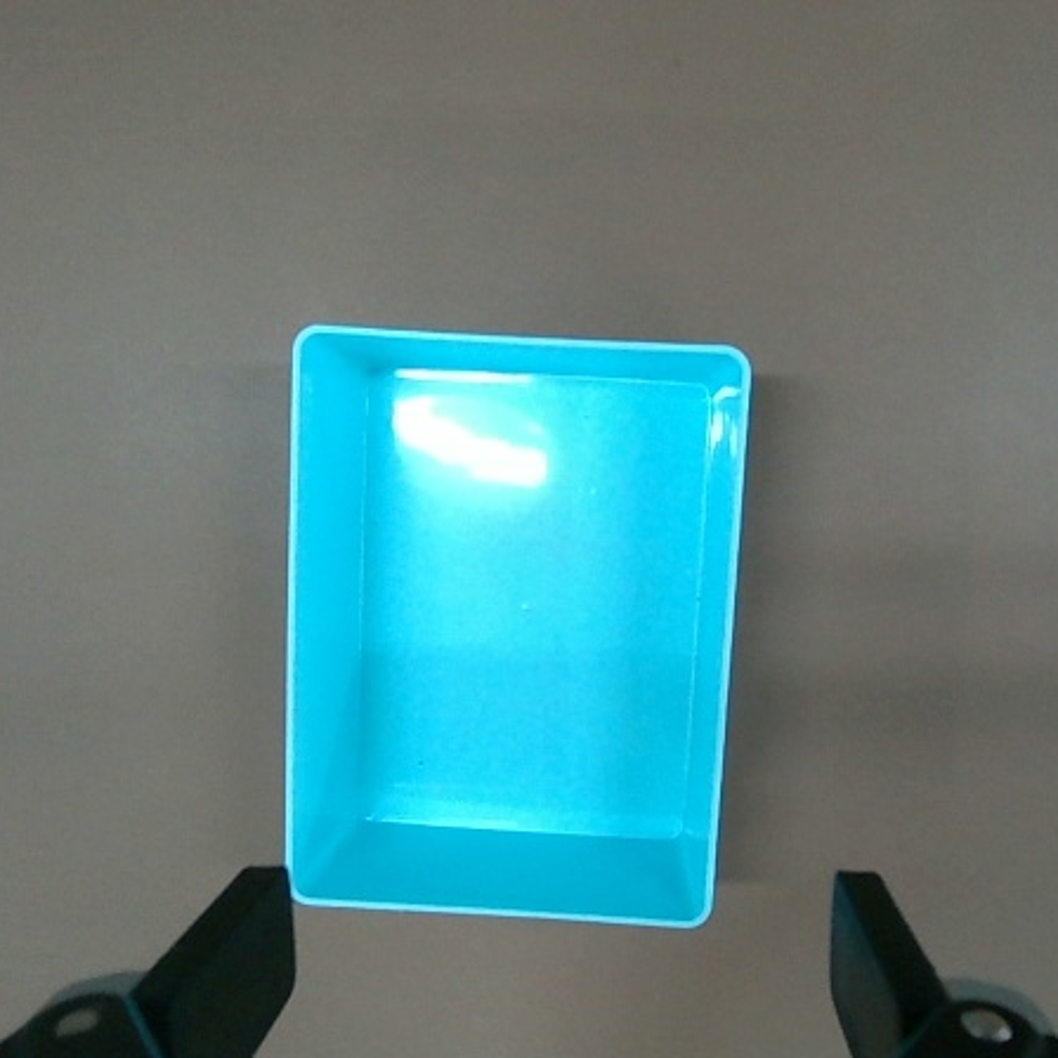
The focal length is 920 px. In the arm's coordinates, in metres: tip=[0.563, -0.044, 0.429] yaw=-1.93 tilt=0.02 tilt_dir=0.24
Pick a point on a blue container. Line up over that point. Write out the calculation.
Blue container: pixel (513, 506)
Going straight down, the gripper lands at: (611, 623)
Offset right in the picture ≈ -0.061 m
Offset up in the picture ≈ 0.077 m
Picture right, in the arm's axes = (cos(yaw), sin(yaw)) = (cos(-1.93), sin(-1.93)) = (-0.352, -0.936)
Picture up, in the arm's axes = (-sin(yaw), cos(yaw)) = (0.936, -0.352)
Move = offset right × picture right + offset up × picture up = -0.061 × (-0.352, -0.936) + 0.077 × (0.936, -0.352) = (0.094, 0.030) m
Target = tip + move = (0.563, -0.044) + (0.094, 0.030) = (0.657, -0.014) m
Distance to move = √(0.094² + 0.030²) = 0.099 m
Lined up already (within 0.02 m)? 0.099 ≥ 0.02, so no
